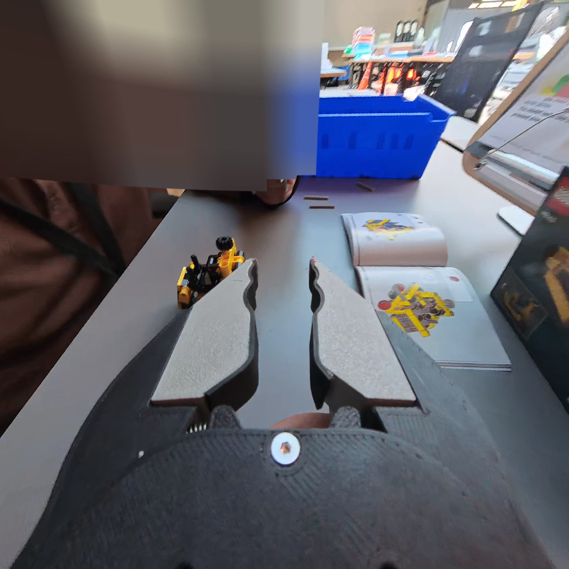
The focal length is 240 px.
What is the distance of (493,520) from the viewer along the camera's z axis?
0.043 m

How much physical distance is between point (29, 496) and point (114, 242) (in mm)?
245

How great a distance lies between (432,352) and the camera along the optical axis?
190 millimetres

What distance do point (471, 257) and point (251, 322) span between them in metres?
0.301

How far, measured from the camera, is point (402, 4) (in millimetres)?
4553

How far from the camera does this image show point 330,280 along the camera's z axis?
0.113 m

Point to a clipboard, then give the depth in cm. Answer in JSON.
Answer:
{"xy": [520, 148], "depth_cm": 26.4}

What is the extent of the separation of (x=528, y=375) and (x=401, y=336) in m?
0.176

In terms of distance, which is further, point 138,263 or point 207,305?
point 138,263

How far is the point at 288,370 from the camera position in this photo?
7.37 inches

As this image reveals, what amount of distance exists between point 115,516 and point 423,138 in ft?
1.687

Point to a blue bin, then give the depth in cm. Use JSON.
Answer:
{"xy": [375, 141], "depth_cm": 40.4}

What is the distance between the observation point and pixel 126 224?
1.056 ft

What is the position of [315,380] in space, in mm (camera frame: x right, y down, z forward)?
(10, 31, 76)

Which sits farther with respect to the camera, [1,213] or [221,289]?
[1,213]

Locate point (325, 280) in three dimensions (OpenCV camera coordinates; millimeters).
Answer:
(19, -2, 114)

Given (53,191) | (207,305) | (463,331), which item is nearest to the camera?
(207,305)

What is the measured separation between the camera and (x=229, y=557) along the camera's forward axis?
0.122 ft

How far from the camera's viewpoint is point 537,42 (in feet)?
10.636
